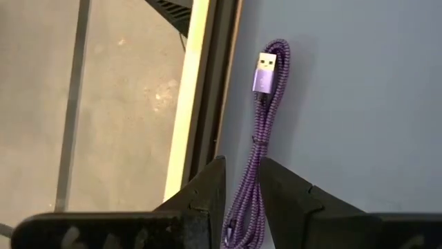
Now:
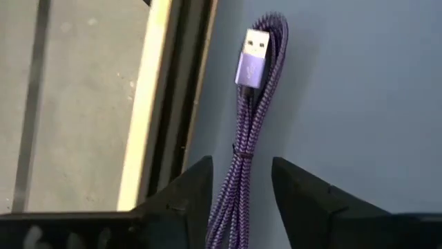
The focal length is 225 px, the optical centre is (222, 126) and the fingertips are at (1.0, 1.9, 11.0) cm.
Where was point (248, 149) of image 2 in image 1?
[264, 138]
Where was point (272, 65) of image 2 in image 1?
[279, 76]
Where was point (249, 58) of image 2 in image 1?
[262, 72]
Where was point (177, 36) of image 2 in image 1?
[208, 60]
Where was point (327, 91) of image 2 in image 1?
[324, 96]
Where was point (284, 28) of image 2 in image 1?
[287, 50]
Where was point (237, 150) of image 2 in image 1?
[256, 140]
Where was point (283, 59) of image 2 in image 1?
[287, 72]
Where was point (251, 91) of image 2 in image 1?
[264, 96]
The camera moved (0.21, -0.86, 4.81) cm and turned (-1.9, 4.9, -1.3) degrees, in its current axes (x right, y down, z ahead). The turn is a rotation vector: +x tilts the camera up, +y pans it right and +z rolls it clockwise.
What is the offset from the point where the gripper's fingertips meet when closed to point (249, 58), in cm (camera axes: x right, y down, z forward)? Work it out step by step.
Same point in image 1: (262, 72)
Lens distortion: small
Without the rotation = (262, 72) rotated by (1.9, -4.9, 1.3) degrees = (244, 65)
Parallax in y = 65 − 58 = 7 px, too small to triangulate
Depth by eye ≈ 13.3 cm
Right of the camera = (x − centre x) × depth / focal length = (249 − 222) × 13.3 / 225 = 1.6 cm
Down from the camera = (y − centre y) × depth / focal length = (58 − 126) × 13.3 / 225 = -4.0 cm
Offset = (right, down, depth) − fingertips = (1.6, -4.0, 13.3) − (1.0, 1.9, 11.0) = (0.6, -5.9, 2.3) cm
Would closing now pinch that exact spot? no
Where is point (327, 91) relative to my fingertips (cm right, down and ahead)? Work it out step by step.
Same point in image 1: (324, 96)
Lens distortion: small
Without the rotation = (324, 96) rotated by (1.9, -4.9, 1.3) degrees = (303, 92)
Parallax in x = 303 − 327 = -24 px
Pixels from centre = 303 − 222 = 81 px
Depth = (focal length × move right − pixels from centre × move ahead) / parallax = (225 × 0.21 − 81 × 4.81) / (-24) = (47.25 − 389.61) / (-24) = -342.36 / (-24) = 14.3 cm
Right of the camera = (x − centre x) × depth / focal length = (327 − 222) × 14.3 / 225 = 6.7 cm
Down from the camera = (y − centre y) × depth / focal length = (91 − 126) × 14.3 / 225 = -2.2 cm
Offset = (right, down, depth) − fingertips = (6.7, -2.2, 14.3) − (1.0, 1.9, 11.0) = (5.7, -4.1, 3.3) cm
Would closing now pinch that exact spot? no
